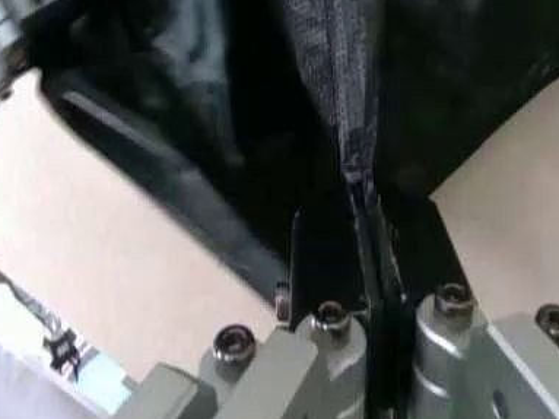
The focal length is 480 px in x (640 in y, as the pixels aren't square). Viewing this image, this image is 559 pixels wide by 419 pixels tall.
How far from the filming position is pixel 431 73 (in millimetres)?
260

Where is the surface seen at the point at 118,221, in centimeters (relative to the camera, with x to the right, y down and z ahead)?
(-16.8, 0.9, 50.6)

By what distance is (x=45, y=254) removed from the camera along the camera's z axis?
0.59 meters

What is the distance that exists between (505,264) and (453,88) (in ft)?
0.52

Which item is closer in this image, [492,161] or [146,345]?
[492,161]

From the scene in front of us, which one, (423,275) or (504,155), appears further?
(504,155)

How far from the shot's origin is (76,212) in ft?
1.71

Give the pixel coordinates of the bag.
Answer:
(337, 51)

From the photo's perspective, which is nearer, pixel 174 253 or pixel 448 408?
pixel 448 408

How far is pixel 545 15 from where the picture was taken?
0.780 ft

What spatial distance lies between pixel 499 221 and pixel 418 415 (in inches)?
11.30

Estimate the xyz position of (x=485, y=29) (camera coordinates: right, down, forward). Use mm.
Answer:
(111, -72, 247)

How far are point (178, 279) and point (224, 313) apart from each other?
0.185 feet

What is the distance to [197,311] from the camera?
541 mm

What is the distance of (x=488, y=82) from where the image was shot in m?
0.26

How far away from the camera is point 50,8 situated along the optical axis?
17.9 centimetres

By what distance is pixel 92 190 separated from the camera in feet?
1.63
